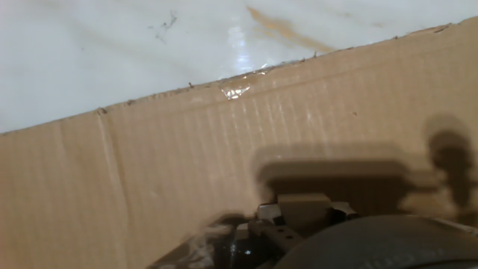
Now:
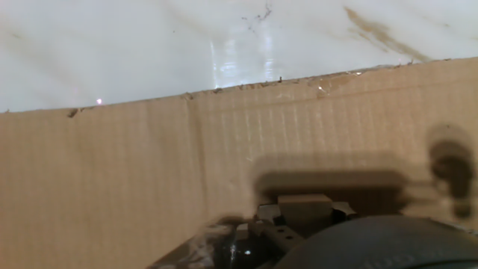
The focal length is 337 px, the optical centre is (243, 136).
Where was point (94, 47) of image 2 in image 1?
[3, 72]
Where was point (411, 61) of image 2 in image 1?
[315, 54]
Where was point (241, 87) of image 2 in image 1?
[154, 96]
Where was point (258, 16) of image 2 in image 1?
[164, 23]
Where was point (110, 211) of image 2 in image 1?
[37, 234]
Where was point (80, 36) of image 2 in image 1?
out of view
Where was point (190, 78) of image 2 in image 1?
[102, 93]
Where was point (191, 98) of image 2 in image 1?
[105, 112]
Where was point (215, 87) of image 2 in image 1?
[127, 99]
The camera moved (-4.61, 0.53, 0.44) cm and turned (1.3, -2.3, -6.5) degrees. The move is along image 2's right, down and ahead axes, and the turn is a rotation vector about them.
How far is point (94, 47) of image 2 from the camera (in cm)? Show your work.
In image 1: (3, 72)
Lens distortion: small
Corrected for the turn = (3, 72) rotated by (-1.3, 2.3, 6.5) degrees = (32, 56)
Shift in x = 32 - 94 = -62 px
Pixels from centre = 32 - 243 = -211 px
Depth = (focal length * move right - pixels from centre * move ahead) / shift = (337 * (-4.61) - (-211) * 0.44) / (-62) = (-1553.57 - (-92.84)) / (-62) = -1460.73 / (-62) = 23.6 cm
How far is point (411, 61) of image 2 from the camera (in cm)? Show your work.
In image 1: (315, 54)
Lens distortion: small
Corrected for the turn = (315, 54) rotated by (-1.3, 2.3, 6.5) degrees = (337, 71)
Shift in x = 337 - 411 = -74 px
Pixels from centre = 337 - 243 = 94 px
Depth = (focal length * move right - pixels from centre * move ahead) / shift = (337 * (-4.61) - 94 * 0.44) / (-74) = (-1553.57 - 41.36) / (-74) = -1594.93 / (-74) = 21.6 cm
